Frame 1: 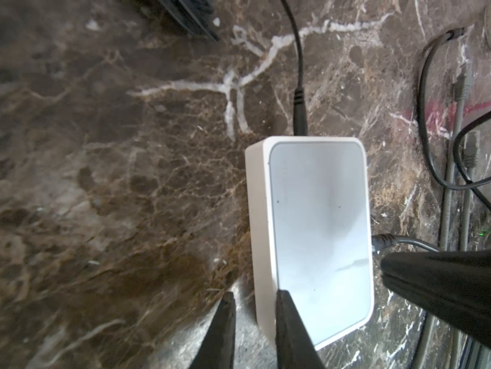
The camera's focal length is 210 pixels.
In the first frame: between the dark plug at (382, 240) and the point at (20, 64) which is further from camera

the dark plug at (382, 240)

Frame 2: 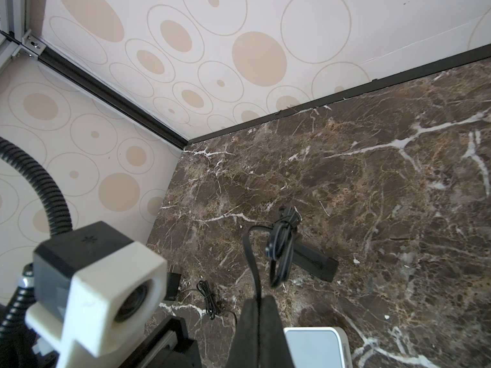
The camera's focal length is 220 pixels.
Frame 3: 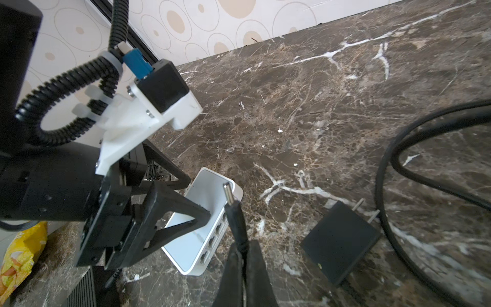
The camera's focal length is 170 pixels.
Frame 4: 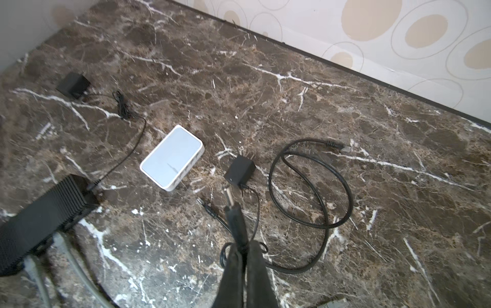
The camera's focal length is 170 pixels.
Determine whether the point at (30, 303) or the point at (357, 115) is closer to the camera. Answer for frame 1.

the point at (30, 303)

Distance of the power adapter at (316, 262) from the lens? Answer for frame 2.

264 mm

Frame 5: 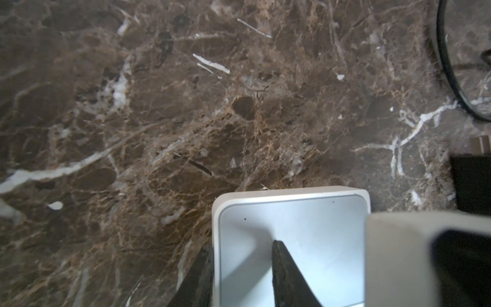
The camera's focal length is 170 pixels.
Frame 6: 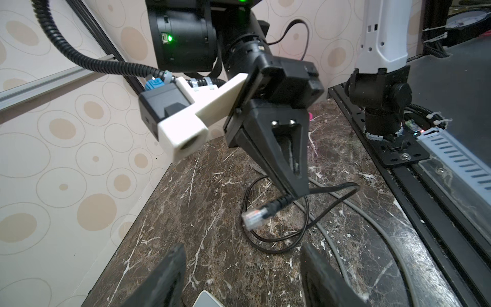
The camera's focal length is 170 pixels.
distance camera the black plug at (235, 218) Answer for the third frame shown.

83 mm

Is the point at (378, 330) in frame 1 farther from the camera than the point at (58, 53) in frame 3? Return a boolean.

false

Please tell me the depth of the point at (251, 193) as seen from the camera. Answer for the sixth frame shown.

443 mm

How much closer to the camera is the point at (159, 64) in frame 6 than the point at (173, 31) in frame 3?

367 mm

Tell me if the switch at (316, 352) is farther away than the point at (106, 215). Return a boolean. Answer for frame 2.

false

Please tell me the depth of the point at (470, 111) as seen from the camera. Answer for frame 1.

258 mm

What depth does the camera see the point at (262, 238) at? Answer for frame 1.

98 mm

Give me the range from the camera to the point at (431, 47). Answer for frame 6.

516 mm

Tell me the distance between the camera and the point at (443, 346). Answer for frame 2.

175 mm

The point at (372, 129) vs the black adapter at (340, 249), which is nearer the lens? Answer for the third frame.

the black adapter at (340, 249)

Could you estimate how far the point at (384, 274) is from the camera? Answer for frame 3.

127 mm

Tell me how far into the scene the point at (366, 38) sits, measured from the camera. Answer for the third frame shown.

258 mm

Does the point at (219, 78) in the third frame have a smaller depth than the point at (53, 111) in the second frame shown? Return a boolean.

true

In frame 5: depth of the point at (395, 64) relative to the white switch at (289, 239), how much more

55 mm

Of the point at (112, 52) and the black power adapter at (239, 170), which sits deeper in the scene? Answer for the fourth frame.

the point at (112, 52)

